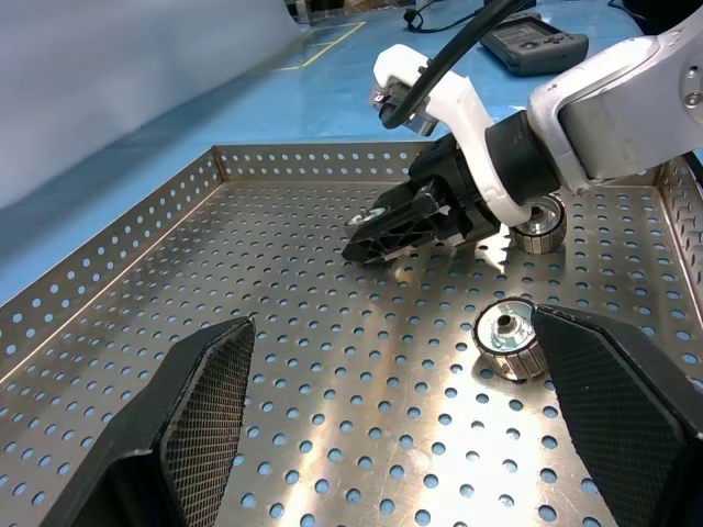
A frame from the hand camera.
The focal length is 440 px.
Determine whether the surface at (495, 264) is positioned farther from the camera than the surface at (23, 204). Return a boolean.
False
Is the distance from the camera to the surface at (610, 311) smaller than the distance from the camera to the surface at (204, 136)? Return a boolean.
True
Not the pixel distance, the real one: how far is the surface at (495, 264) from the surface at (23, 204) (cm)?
55.3
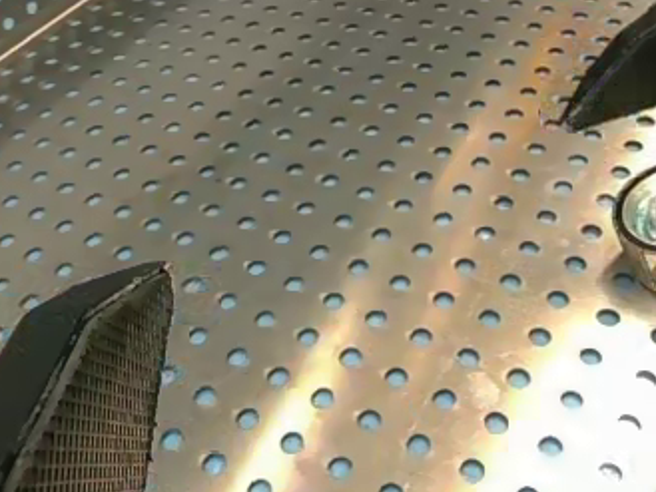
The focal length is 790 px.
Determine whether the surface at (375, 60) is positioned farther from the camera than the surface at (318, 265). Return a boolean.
True
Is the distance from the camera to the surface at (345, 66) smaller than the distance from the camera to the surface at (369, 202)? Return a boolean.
False
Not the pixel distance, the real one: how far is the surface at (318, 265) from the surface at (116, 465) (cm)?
17.9
